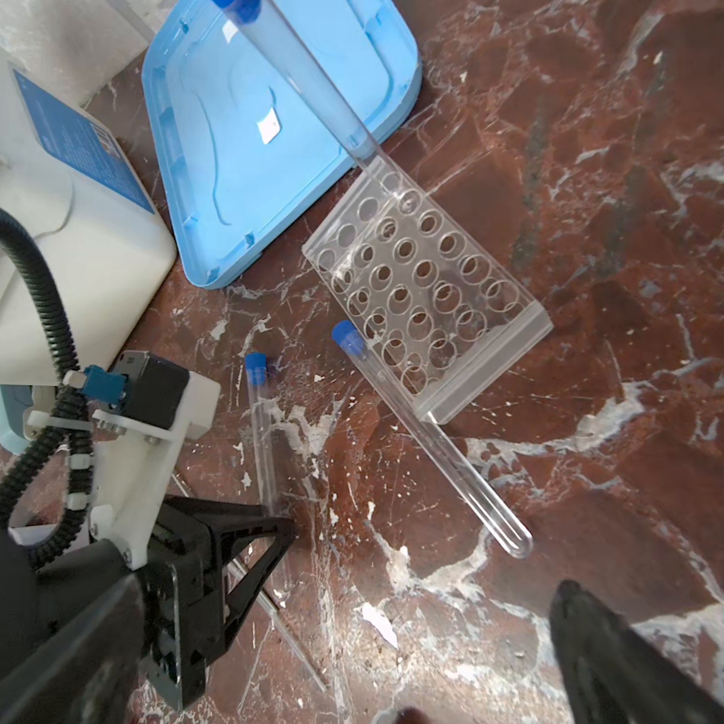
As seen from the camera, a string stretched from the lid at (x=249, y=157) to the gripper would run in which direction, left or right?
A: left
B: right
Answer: B: right
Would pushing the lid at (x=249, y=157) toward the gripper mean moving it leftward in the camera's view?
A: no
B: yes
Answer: A: no
